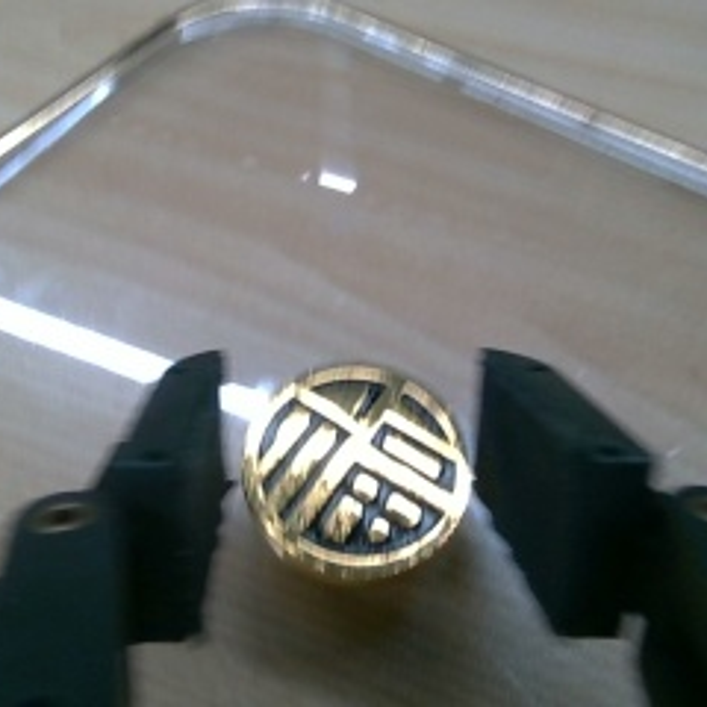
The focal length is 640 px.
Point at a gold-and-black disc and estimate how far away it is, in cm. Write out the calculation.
Location: (354, 475)
Endpoints: (307, 375), (404, 570)
Size in the image = √((404 − 307)² + (570 − 375)²) = 218 px
True size ≈ 3.1 cm
Depth = focal length × true size / size in the image = 640 × 3.1 / 218 = 9.1 cm
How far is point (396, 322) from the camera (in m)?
0.141
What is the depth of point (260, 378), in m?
0.133
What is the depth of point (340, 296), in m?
0.144
